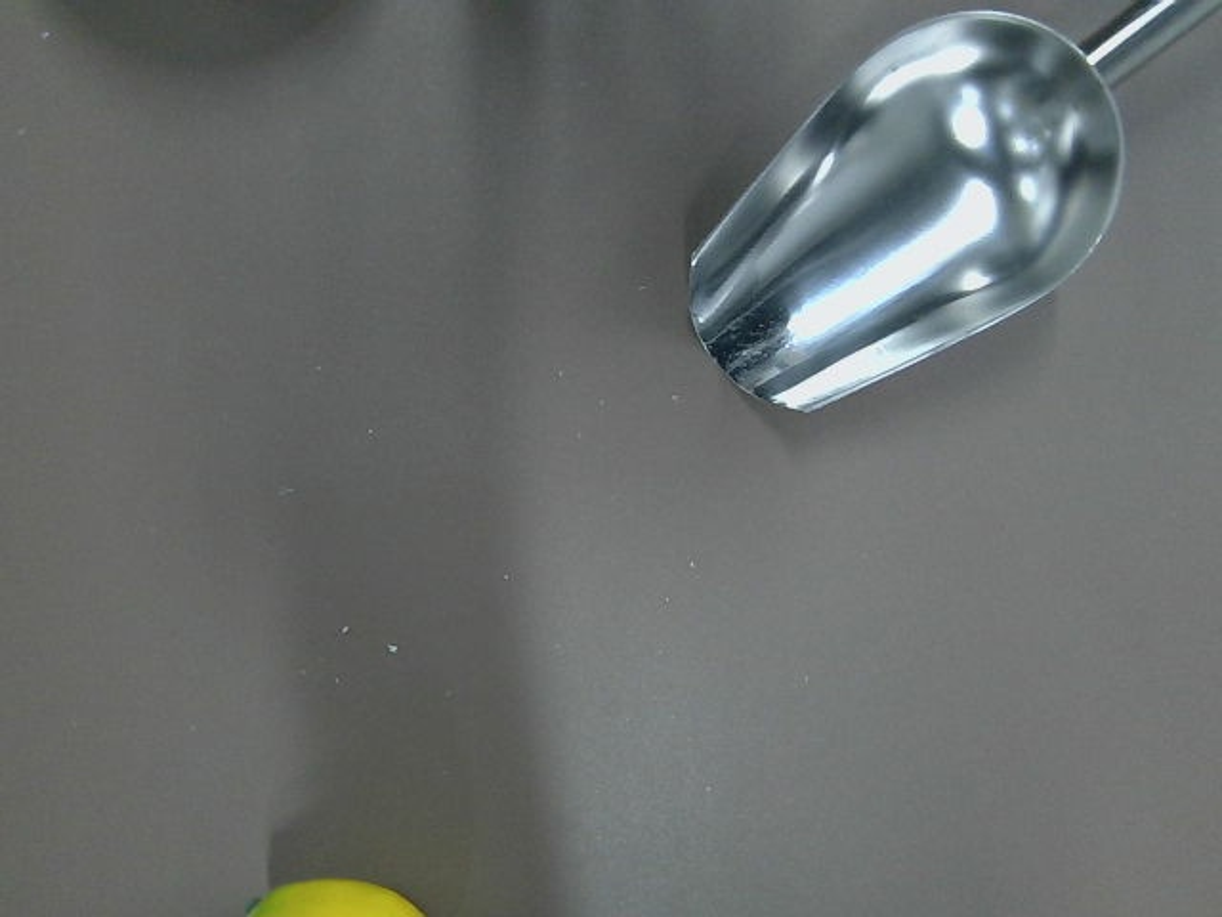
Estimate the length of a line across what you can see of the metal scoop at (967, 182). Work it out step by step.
Physical size ≈ 10.0 cm
Edges: (853, 73), (1066, 276)
Size in pixels = √((1066 − 853)² + (276 − 73)²) = 294 px
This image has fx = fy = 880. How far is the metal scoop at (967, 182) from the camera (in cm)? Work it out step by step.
Distance from the camera = focal length × physical size / size in pixels = 880 × 10.0 / 294 = 29.9 cm
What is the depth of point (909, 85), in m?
0.300
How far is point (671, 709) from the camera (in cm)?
34.2
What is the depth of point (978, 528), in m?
0.337
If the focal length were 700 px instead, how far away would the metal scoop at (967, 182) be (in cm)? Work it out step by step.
Distance from the camera = focal length × physical size / size in pixels = 700 × 10.0 / 294 = 23.8 cm
